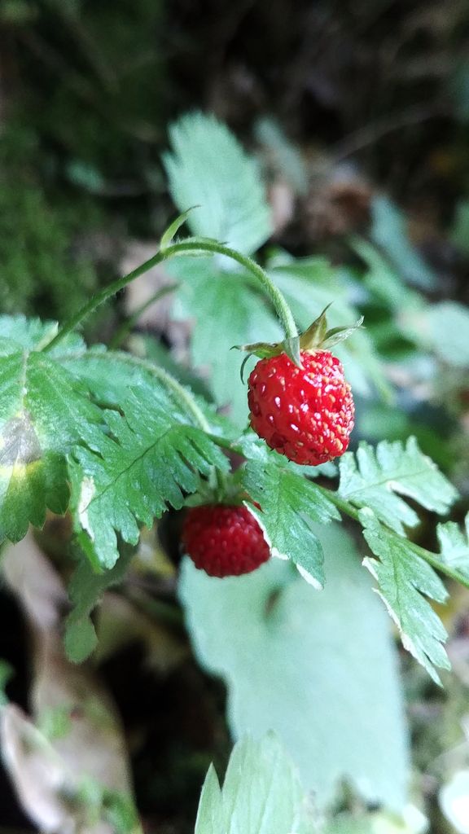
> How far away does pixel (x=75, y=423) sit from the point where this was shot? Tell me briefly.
The camera sees pixel (x=75, y=423) at a depth of 0.105 m.
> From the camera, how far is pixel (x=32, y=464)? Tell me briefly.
Pixel (x=32, y=464) is at a depth of 0.102 m.
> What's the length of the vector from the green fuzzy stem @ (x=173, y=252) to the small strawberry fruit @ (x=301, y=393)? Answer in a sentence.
The estimated distance from the small strawberry fruit @ (x=301, y=393) to the green fuzzy stem @ (x=173, y=252) is 0.022 m.
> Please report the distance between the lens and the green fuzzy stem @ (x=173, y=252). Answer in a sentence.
From the viewpoint of this photo, the green fuzzy stem @ (x=173, y=252) is 0.108 m away.
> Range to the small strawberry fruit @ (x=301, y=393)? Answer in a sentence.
The range from the camera to the small strawberry fruit @ (x=301, y=393) is 0.099 m.
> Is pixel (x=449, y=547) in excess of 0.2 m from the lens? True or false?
False.
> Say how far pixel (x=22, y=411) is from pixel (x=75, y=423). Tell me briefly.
From pixel (x=22, y=411) to pixel (x=75, y=423) it is 0.006 m.
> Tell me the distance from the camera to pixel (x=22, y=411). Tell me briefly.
Looking through the camera, pixel (x=22, y=411) is about 0.105 m away.
